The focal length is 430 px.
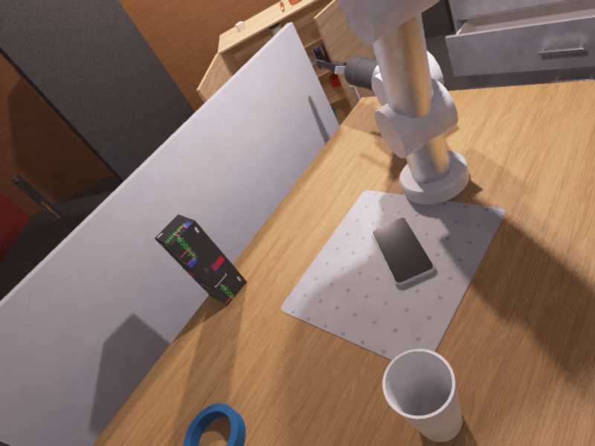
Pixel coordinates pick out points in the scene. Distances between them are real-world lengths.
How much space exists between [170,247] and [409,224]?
450mm

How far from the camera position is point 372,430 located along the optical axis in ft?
1.941

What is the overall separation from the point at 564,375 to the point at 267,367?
445mm

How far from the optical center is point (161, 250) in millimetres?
1004

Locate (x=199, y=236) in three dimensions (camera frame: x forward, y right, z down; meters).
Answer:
(0.815, -0.187, 0.025)

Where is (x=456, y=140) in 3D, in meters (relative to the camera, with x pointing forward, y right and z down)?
(0.941, 0.351, -0.183)

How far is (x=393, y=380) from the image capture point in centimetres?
53.2

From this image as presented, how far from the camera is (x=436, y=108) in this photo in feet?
2.387

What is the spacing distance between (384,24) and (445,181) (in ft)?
1.138

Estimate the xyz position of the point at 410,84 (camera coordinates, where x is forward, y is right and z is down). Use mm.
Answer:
(675, 179, -220)

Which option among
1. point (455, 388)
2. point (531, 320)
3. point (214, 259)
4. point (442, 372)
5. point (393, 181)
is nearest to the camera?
point (455, 388)

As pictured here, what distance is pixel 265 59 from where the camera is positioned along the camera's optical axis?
45.66 inches

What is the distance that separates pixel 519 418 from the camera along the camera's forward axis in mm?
523

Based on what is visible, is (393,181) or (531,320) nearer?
(531,320)

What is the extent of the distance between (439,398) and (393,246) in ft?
0.957

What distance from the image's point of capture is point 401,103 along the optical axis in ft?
2.325

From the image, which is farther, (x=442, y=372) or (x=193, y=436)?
(x=193, y=436)

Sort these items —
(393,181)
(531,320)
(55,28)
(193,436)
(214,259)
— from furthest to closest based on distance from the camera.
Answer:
(55,28)
(393,181)
(214,259)
(193,436)
(531,320)

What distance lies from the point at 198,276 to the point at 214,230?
28.2 cm

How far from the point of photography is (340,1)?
2.060 ft

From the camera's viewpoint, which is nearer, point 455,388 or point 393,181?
point 455,388

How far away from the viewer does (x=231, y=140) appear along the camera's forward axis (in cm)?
111.2

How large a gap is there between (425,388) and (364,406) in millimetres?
101
